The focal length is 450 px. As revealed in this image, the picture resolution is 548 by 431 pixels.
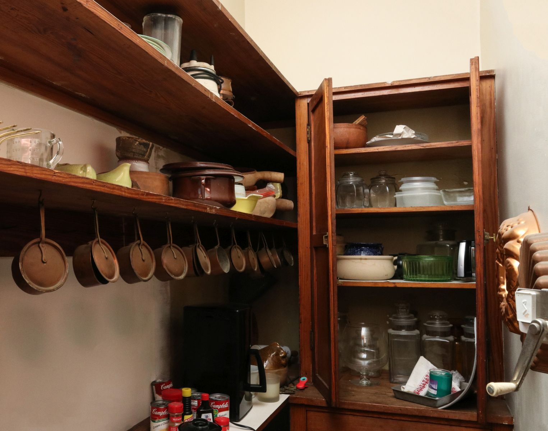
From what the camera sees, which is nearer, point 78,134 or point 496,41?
point 78,134

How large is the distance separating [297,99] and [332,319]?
1.06m

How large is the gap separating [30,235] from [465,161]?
1.94 meters

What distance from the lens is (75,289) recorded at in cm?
130

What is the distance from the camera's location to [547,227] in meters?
1.00

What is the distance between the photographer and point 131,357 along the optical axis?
1.55 meters

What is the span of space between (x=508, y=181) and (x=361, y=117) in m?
0.72

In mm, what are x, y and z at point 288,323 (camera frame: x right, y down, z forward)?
(77, 592, 2449)

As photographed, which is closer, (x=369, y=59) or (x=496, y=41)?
(x=496, y=41)

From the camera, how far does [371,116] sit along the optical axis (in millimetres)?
2367

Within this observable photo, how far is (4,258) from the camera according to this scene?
1075 mm

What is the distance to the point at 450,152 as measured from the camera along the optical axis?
2055mm

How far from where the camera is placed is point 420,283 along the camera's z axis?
1.92 meters

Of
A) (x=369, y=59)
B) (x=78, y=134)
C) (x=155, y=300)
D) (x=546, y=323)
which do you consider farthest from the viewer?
(x=369, y=59)

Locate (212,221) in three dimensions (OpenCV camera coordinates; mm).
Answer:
(-217, 20, 1575)

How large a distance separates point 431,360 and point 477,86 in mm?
1199

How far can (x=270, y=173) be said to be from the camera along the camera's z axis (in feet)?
6.64

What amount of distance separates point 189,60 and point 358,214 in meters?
1.05

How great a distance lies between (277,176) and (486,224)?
0.92 metres

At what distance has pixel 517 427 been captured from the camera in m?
1.57

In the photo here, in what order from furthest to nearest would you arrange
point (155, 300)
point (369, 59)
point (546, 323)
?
1. point (369, 59)
2. point (155, 300)
3. point (546, 323)

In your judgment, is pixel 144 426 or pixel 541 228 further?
pixel 144 426

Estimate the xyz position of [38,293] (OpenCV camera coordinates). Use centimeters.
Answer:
(-46, 16, 88)
